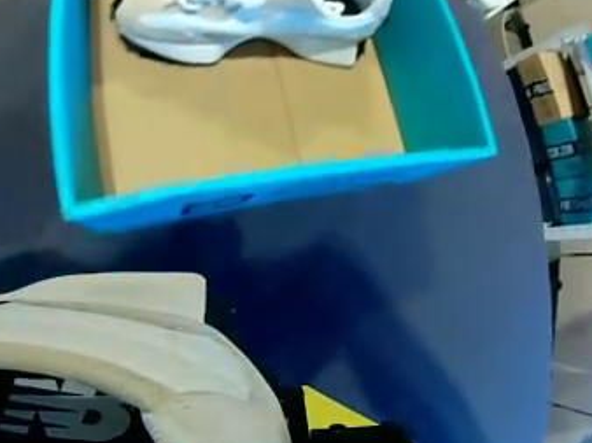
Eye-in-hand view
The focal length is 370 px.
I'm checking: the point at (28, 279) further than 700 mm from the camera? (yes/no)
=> no
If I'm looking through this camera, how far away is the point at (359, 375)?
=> The point at (359, 375) sits 40.2 cm from the camera.
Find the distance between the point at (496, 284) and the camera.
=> Relative to the camera, the point at (496, 284) sits at a depth of 50.1 cm.
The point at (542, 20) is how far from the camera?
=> The distance from the camera to the point at (542, 20) is 173.3 cm.
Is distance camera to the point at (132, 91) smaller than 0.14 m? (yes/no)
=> no
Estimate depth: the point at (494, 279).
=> In camera coordinates, the point at (494, 279) has a depth of 50.0 cm.
